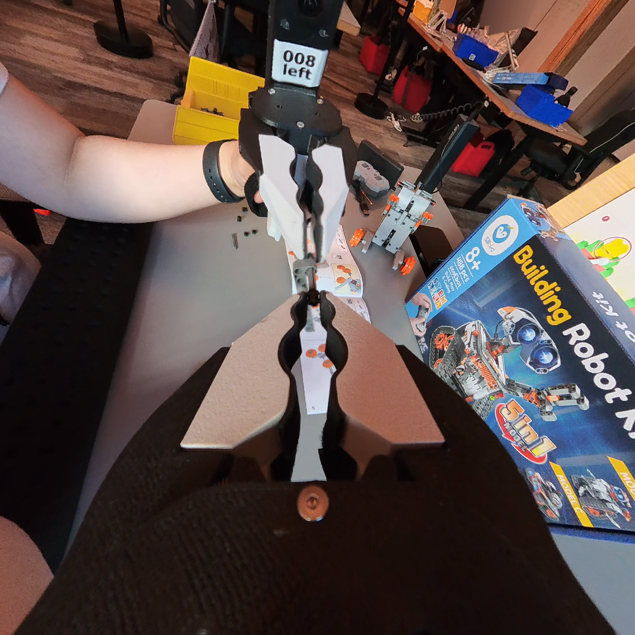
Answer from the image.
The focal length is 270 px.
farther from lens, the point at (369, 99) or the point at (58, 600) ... The point at (369, 99).
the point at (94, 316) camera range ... 30.2 cm.
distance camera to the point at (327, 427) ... 33.1 cm.
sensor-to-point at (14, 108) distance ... 25.9 cm.
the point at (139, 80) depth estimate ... 191.5 cm.
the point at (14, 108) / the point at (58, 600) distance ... 41.6 cm.
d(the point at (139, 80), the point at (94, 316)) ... 255.9 cm.
